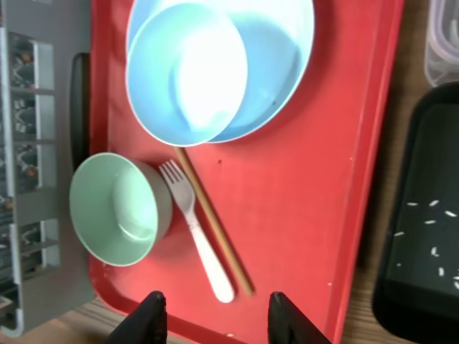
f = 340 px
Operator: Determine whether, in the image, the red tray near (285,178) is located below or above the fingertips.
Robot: above
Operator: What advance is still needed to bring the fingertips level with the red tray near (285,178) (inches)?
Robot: 8.3 inches
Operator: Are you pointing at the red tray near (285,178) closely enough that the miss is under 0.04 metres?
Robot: no
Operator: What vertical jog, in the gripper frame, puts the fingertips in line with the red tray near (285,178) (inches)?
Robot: down 2.0 inches
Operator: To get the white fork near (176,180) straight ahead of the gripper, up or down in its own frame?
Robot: down
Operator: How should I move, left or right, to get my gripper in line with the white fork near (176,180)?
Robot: left
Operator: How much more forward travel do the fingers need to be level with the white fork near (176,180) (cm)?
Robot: 25.1 centimetres
